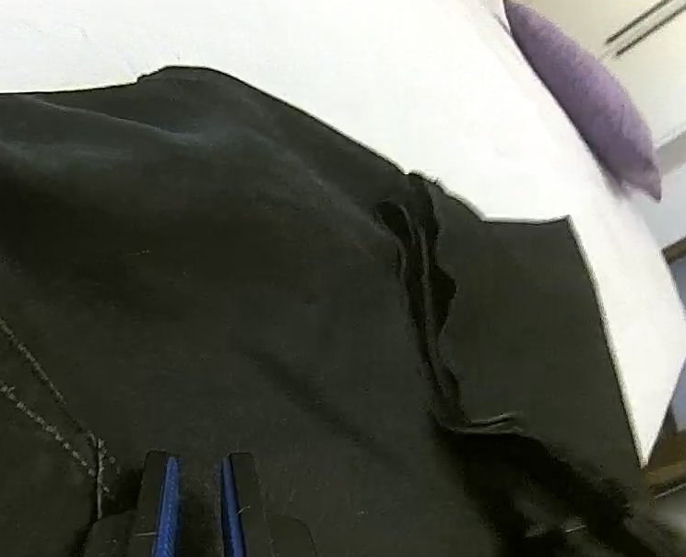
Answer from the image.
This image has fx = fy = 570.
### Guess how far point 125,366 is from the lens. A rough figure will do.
Roughly 13 centimetres.

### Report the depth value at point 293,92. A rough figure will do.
Roughly 28 centimetres.

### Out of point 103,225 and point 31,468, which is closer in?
Point 31,468.

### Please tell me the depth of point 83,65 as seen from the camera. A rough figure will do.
Roughly 19 centimetres.

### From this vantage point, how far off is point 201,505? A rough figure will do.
Roughly 12 centimetres.

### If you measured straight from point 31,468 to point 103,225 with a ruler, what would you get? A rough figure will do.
Roughly 6 centimetres.

